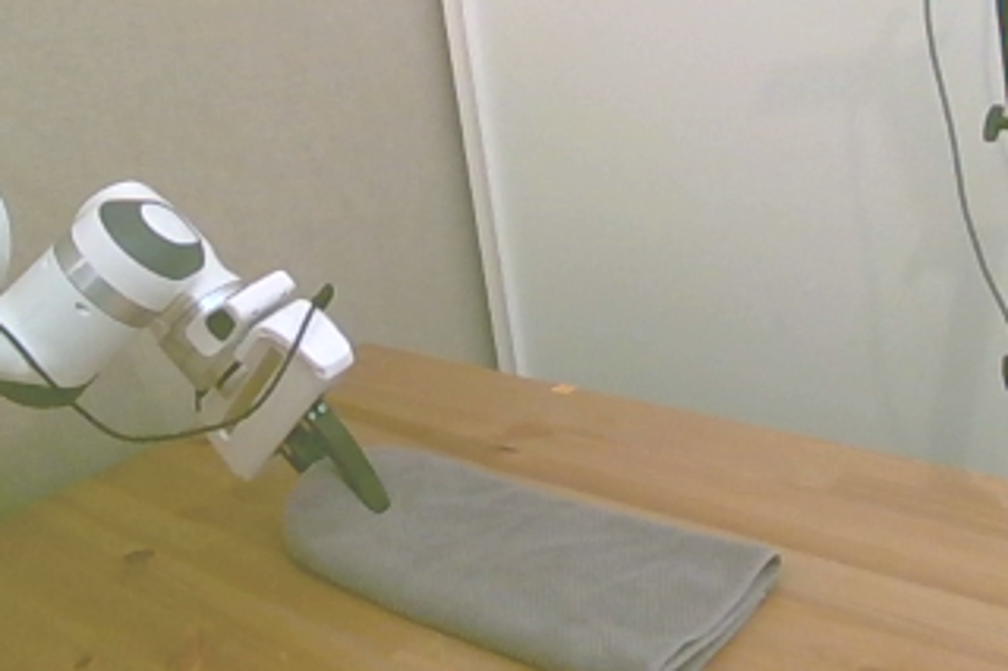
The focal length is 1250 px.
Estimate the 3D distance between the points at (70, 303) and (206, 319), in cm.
10.8
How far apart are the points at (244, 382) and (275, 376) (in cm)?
4.7
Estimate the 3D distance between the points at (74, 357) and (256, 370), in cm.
14.3
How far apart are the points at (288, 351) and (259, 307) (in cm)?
4.2
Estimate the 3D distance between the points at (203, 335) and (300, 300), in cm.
8.4
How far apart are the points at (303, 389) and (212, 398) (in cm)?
12.1
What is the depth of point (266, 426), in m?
1.03
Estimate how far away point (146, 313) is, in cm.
95.7
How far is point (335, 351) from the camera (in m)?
0.97
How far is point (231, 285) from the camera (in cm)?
103.5
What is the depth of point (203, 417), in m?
1.08
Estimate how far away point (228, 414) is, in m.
1.06
